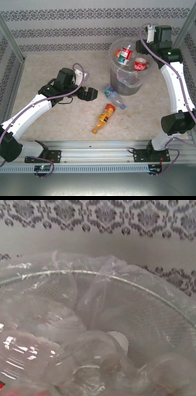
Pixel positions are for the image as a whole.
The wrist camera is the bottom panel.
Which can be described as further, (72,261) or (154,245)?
(154,245)

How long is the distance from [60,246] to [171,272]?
19.0 centimetres

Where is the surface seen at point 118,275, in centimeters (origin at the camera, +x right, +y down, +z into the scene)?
(1.7, -1.9, 24.8)

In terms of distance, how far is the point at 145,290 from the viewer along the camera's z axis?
0.242 meters

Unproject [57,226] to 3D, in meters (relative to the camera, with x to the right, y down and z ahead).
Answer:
(-0.060, -0.107, 0.447)

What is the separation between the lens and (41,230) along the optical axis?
45.7 cm

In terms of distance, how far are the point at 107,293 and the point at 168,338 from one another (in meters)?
0.066

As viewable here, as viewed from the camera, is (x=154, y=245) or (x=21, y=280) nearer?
(x=21, y=280)

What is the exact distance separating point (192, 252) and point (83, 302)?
24.8 cm

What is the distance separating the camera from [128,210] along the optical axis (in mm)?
406

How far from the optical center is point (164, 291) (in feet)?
0.775

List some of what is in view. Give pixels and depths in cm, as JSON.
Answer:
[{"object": "bin", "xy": [93, 278], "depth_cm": 25.6}]

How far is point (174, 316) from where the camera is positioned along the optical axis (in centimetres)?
23.6

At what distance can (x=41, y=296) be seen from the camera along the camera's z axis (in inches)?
10.38

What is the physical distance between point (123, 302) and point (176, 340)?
2.23 inches

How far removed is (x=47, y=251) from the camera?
493 millimetres

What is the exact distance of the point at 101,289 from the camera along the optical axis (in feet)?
0.860
